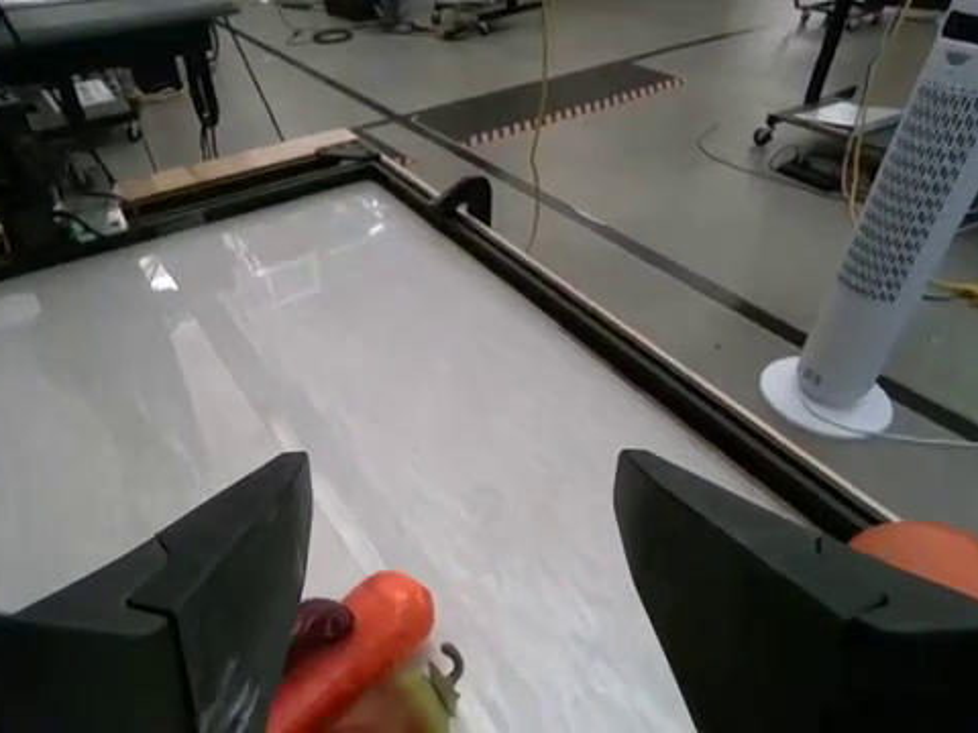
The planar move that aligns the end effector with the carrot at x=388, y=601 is 1.9 centimetres left and 15.9 centimetres down.
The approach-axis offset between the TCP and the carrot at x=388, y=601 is 16.5 centimetres.
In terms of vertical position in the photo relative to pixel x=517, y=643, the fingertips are further up.
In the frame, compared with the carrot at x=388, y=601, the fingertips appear higher.
